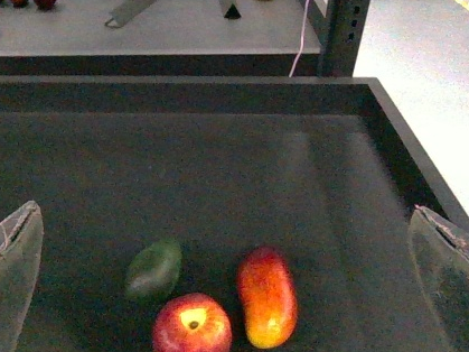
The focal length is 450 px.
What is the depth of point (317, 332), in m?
0.491
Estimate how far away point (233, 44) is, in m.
1.115
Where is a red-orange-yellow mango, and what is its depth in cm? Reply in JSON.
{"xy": [266, 295], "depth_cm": 48.5}
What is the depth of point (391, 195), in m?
0.681
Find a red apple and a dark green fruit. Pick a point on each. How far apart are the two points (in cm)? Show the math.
Red apple: at (191, 336), depth ≈ 43.7 cm
Dark green fruit: at (156, 269), depth ≈ 51.5 cm
Offset across the image ≈ 5.7 cm
Depth offset = 51.5 - 43.7 = 7.8 cm
Total distance = sqrt(offset across the image^2 + depth offset^2) = sqrt(5.7^2 + 7.8^2) = 9.7 cm
